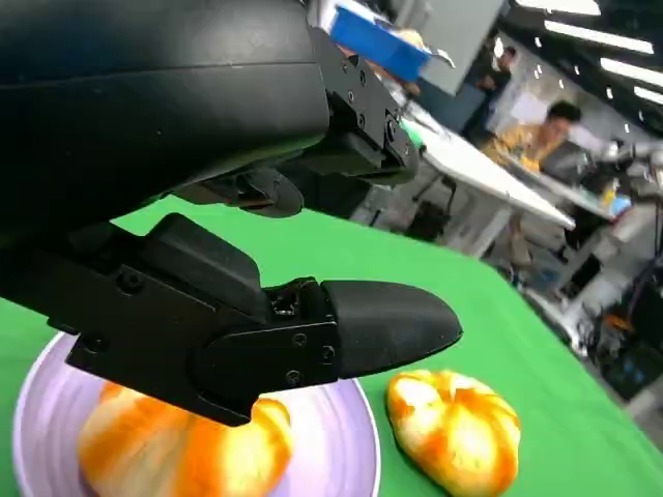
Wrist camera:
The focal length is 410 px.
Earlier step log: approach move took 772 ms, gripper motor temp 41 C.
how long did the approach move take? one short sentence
The approach move took 772 ms.
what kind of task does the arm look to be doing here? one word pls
Sorting
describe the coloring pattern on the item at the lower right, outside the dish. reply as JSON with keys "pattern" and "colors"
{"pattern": "patchy streaks", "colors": ["orange", "pale cream"]}
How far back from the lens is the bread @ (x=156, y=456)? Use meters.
0.173 meters
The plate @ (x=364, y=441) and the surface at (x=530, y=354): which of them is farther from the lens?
the surface at (x=530, y=354)
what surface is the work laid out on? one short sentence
Everything is laid out on a flat green surface.
